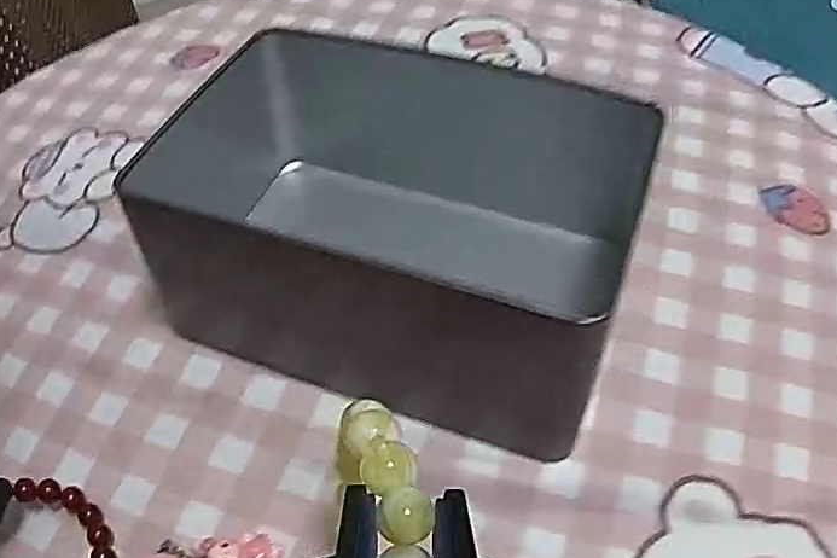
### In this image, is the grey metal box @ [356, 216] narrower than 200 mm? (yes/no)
yes

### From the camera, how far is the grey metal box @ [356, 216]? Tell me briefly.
Maybe 282 mm.

